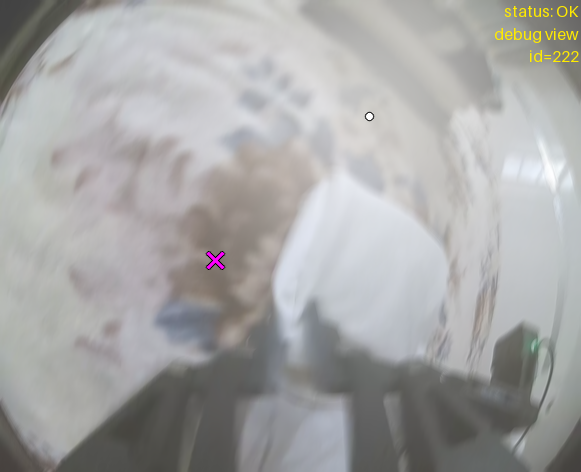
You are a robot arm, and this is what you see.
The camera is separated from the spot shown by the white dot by 0.220 meters.
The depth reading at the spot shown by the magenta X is 0.125 meters.
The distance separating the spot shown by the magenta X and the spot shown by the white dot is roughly 0.231 meters.
